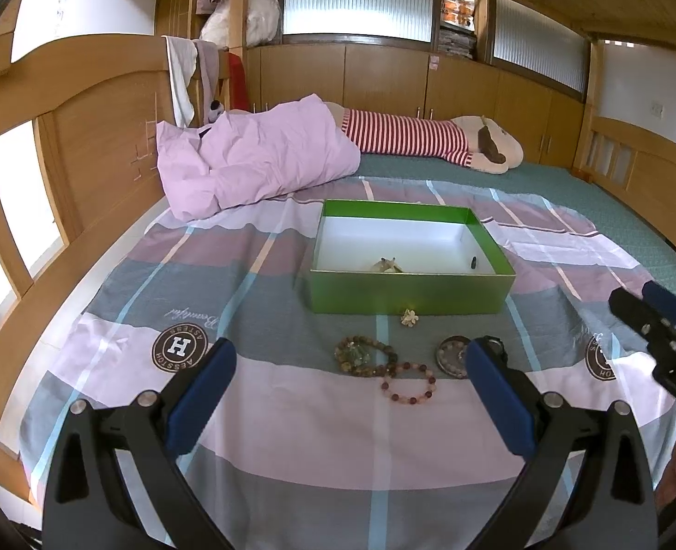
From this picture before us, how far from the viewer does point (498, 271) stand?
1.240ft

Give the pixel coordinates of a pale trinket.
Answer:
[386, 265]

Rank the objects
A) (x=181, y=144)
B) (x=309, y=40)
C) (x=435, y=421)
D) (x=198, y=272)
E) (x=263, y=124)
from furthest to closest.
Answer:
(x=309, y=40)
(x=263, y=124)
(x=181, y=144)
(x=198, y=272)
(x=435, y=421)

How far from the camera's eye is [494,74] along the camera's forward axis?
96.3cm

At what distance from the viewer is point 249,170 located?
593 millimetres

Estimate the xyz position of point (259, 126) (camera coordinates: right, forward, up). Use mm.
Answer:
(-211, 653, 384)

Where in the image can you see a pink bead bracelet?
(407, 384)

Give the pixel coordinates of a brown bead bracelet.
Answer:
(362, 356)

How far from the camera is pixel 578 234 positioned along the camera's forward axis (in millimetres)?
575

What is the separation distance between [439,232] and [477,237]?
0.080 metres

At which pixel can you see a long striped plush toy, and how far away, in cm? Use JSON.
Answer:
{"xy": [423, 139], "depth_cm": 98.3}

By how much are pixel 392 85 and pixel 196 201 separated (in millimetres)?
1017

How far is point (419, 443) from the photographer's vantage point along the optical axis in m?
0.234

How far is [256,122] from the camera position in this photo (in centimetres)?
65.2

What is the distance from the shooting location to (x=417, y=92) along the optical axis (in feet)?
3.501

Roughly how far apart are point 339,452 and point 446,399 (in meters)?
0.128

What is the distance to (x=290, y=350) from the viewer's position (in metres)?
0.325

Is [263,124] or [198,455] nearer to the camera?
[198,455]

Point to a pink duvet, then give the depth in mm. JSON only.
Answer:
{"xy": [252, 155], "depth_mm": 612}

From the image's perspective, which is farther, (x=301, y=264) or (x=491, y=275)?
(x=301, y=264)

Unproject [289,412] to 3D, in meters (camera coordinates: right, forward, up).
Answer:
(-0.050, 0.262, -0.140)

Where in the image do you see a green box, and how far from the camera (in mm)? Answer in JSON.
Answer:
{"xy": [409, 291], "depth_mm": 346}

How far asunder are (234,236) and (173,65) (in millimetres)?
520
